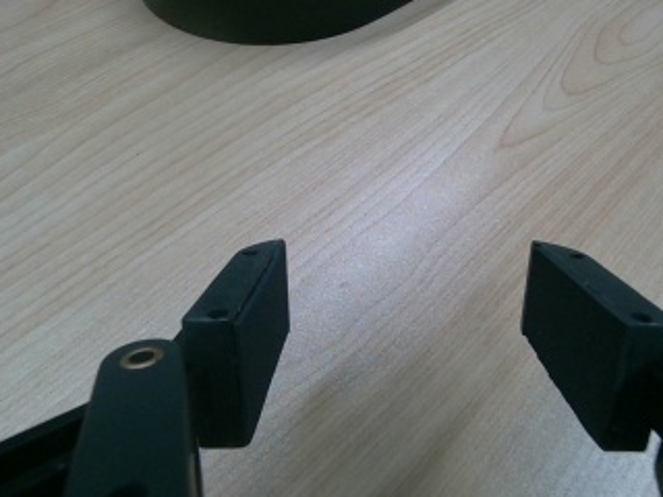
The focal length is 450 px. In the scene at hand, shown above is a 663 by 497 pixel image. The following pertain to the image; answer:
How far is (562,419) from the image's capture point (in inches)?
4.48

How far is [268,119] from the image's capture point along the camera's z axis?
0.183 meters

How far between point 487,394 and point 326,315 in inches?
1.98

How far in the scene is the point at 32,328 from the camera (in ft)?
0.451

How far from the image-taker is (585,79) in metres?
0.189

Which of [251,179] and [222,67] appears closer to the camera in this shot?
[251,179]

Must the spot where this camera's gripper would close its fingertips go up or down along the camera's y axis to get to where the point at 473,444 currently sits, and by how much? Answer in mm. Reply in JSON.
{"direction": "down", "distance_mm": 43}

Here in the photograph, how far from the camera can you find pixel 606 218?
0.148 meters

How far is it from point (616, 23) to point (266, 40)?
0.562 feet

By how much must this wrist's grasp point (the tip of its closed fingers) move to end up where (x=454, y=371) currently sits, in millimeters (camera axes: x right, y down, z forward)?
(16, 27, 10)

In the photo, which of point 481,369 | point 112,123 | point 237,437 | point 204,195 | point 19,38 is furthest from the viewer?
point 19,38

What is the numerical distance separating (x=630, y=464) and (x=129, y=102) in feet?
0.699

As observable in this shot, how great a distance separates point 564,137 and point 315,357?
128 mm

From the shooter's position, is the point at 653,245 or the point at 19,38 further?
the point at 19,38

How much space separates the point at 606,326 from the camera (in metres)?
0.069

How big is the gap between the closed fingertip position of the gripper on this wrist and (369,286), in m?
0.028

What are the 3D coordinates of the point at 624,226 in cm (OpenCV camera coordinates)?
(10.0, -0.7, 14.6)

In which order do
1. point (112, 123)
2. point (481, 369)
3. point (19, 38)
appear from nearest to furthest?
point (481, 369)
point (112, 123)
point (19, 38)

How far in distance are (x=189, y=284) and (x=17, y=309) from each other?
0.051 meters

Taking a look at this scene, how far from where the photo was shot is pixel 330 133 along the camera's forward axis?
0.581 ft

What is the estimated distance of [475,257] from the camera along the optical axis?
5.61 inches

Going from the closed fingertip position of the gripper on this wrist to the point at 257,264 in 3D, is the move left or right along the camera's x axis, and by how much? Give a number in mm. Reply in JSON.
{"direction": "left", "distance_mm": 32}

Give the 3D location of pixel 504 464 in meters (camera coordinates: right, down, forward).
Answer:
(0.043, 0.054, 0.109)

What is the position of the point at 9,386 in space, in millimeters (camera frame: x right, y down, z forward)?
(-87, 37, 128)

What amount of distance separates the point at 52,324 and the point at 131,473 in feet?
0.357

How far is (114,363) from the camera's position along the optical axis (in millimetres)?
66

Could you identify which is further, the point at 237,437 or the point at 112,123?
the point at 112,123
